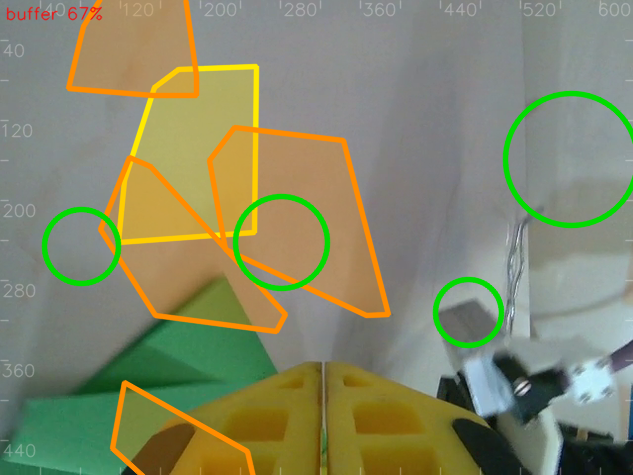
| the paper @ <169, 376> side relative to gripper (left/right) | left |
